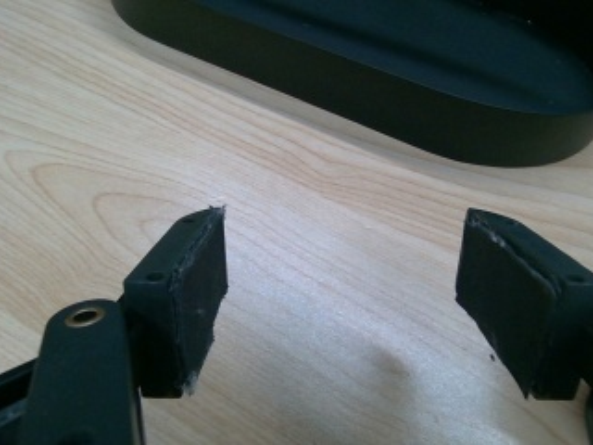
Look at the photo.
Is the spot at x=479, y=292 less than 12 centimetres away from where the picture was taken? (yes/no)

Yes

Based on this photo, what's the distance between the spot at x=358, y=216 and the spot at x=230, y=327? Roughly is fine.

6 centimetres

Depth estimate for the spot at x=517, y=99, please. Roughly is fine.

20 centimetres

